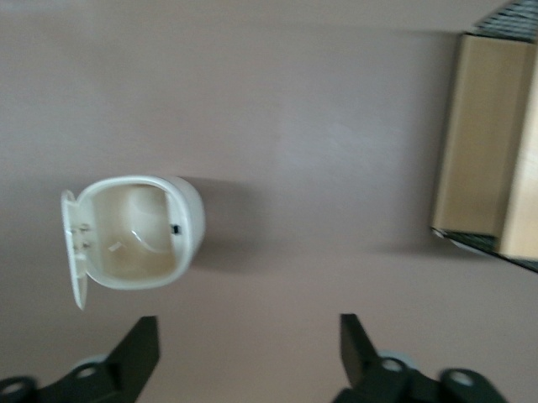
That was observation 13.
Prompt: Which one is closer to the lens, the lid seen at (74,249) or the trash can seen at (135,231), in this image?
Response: lid

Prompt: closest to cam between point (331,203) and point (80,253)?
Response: point (80,253)

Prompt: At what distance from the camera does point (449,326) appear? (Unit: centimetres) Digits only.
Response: 54.1

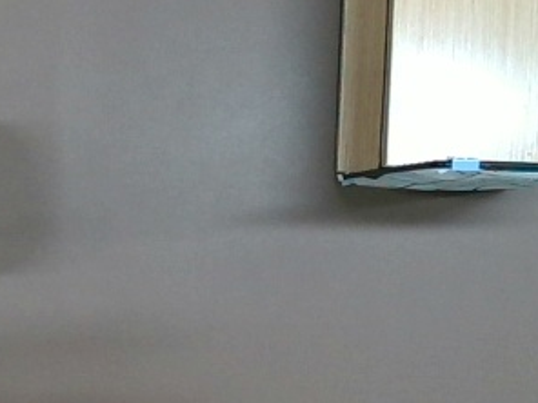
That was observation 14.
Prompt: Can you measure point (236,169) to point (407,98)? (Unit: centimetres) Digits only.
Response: 19.9

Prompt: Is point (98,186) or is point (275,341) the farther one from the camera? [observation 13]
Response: point (275,341)

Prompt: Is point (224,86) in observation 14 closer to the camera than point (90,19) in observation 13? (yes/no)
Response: No.

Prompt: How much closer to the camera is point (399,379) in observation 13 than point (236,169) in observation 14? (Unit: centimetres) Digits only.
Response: 55.9

